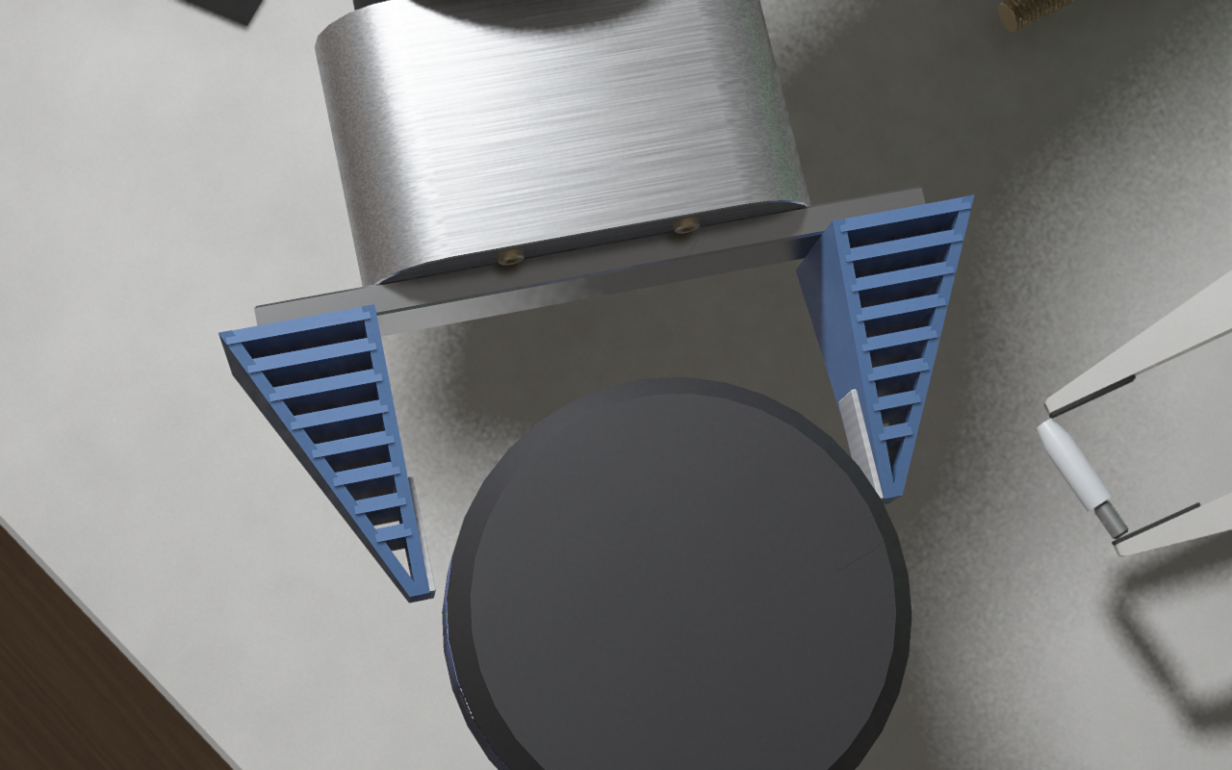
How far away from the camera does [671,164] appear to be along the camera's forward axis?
0.370 metres

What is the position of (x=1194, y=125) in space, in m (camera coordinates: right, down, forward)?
(0.209, -0.094, 0.709)

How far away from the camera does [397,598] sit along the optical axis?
2.141ft

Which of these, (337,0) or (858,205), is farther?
(337,0)

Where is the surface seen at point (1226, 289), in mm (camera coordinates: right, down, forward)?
(176, -28, 567)

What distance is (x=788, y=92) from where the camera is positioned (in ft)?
2.344

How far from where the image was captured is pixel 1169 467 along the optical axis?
0.666 meters

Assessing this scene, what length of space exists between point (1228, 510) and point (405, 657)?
10.39 inches

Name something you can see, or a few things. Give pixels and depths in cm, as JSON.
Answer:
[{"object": "can", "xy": [677, 590], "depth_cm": 35.2}]

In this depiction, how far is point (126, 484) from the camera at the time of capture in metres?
0.666

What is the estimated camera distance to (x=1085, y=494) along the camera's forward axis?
1.869 ft

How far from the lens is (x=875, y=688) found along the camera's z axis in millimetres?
352

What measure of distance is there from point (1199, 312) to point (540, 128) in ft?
0.892

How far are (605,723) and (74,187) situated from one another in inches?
16.80

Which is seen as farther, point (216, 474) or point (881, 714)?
point (216, 474)

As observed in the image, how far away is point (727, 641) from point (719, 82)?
0.348 ft

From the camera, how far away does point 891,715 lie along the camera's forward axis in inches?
25.15
